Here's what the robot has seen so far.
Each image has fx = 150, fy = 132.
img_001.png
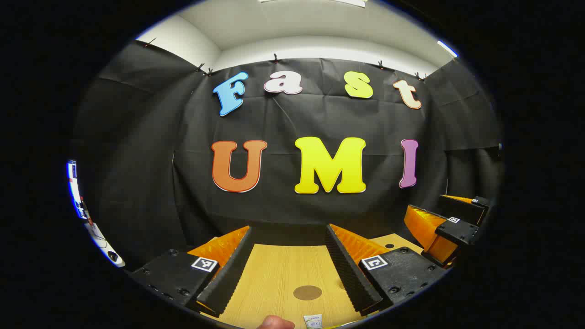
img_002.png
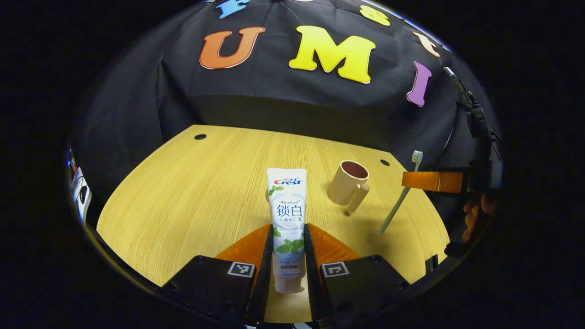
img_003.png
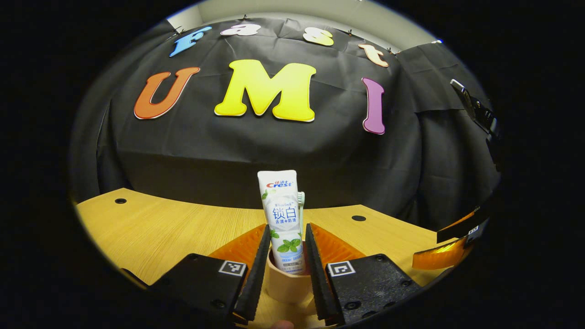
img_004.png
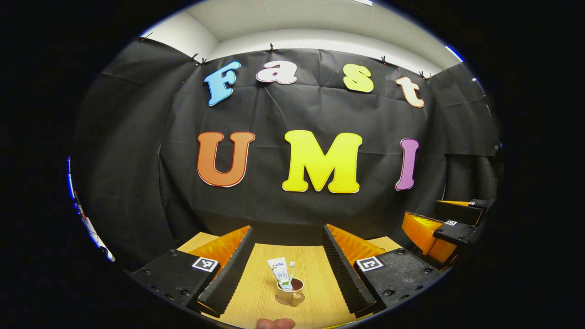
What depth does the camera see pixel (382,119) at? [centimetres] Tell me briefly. 58.3 cm from the camera.
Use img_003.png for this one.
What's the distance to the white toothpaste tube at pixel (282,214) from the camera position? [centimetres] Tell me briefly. Estimated at 13.1 cm.
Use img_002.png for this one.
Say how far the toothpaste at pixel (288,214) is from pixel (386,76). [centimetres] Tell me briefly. approx 70.6 cm
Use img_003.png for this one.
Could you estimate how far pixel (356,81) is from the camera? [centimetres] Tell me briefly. Roughly 51.0 cm from the viewpoint.
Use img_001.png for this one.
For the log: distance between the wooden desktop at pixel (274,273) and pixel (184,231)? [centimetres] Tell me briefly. Looks like 55.8 cm.
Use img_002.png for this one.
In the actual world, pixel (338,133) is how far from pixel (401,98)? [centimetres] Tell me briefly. ~39.0 cm
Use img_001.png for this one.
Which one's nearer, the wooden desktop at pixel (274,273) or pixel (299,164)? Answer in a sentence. The wooden desktop at pixel (274,273) is nearer.
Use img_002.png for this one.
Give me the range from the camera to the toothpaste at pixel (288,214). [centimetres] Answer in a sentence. That's 13.0 cm.
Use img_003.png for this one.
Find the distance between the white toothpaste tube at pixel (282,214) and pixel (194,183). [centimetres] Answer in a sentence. It comes to 39.0 cm.
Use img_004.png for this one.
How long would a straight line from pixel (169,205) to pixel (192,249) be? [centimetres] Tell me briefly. Straight line: 28.8 cm.
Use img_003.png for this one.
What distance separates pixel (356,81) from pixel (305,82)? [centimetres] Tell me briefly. Estimated: 27.6 cm.
